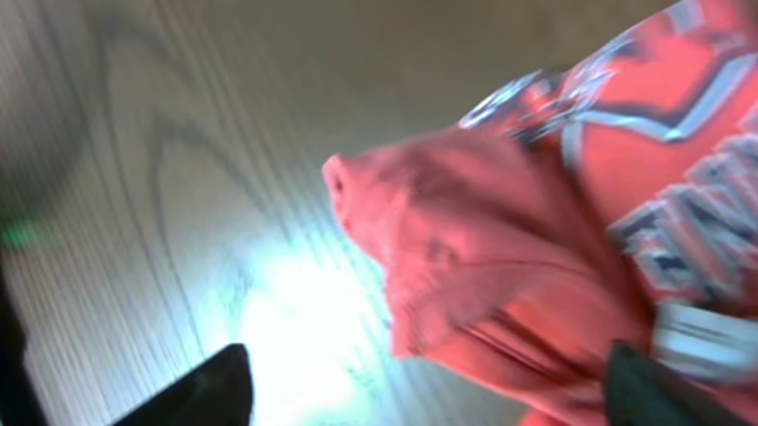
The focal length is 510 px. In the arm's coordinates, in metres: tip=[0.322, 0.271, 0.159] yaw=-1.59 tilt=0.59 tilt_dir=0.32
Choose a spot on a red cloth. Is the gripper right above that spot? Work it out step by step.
Red cloth: at (682, 169)
Going straight down, the gripper lands at: (466, 339)
Error right in the picture ≈ 0.071 m
Error up in the picture ≈ 0.055 m
Picture right, in the arm's axes = (cos(yaw), sin(yaw)) = (cos(-1.59), sin(-1.59)) = (-0.019, -1.000)
Picture up, in the arm's axes = (-sin(yaw), cos(yaw)) = (1.000, -0.019)
Move = error right × picture right + error up × picture up = 0.071 × (-0.019, -1.000) + 0.055 × (1.000, -0.019) = (0.054, -0.072) m
Goal = tip + move = (0.322, 0.271) + (0.054, -0.072) = (0.376, 0.199) m
Distance to move = √(0.054² + (-0.072)²) = 0.090 m
Lined up (within 0.02 m)? 0.090 ≥ 0.02, so no
